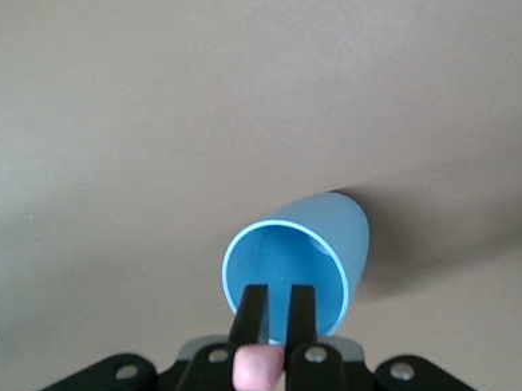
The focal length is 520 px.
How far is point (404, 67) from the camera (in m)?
0.358
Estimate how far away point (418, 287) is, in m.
0.381
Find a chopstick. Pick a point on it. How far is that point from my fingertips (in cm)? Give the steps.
Where the fingertips would meet: pixel (282, 318), depth ≈ 16.4 cm
Chopstick: pixel (257, 368), depth ≈ 11.4 cm
Forward = object depth - fingertip depth = 11.4 - 16.4 = -5.0 cm
Right of the fingertips ≈ -0.2 cm
Down from the fingertips ≈ -0.7 cm
Total distance = √(forward² + right² + down²) = √((-5.0)² + (-0.2)² + (-0.7)²) = 5.1 cm
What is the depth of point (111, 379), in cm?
10.5
